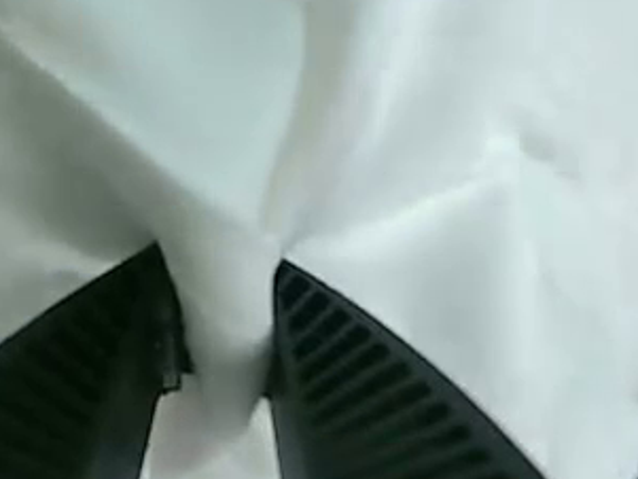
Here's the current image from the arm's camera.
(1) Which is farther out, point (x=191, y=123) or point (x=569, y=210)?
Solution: point (x=569, y=210)
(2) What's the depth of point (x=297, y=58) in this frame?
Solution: roughly 15.4 centimetres
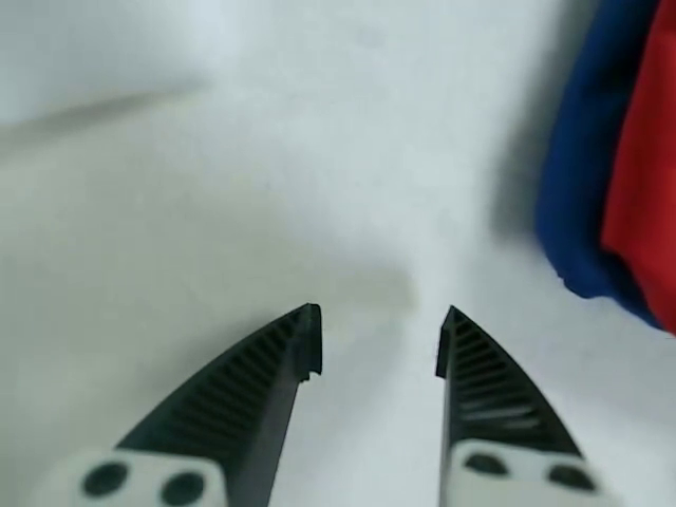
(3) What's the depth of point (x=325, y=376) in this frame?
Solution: roughly 13.5 centimetres
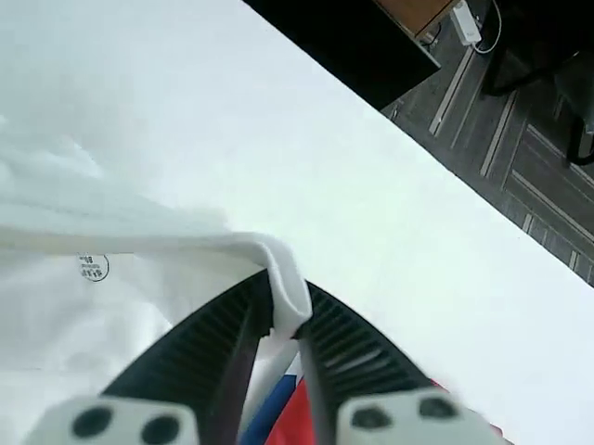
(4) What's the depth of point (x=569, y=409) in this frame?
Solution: roughly 39.1 centimetres
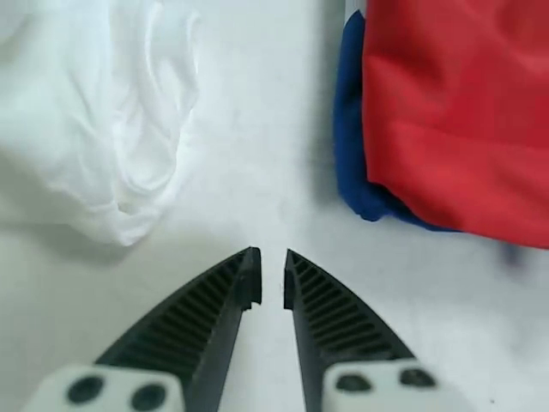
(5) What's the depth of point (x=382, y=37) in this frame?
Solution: roughly 15.0 centimetres
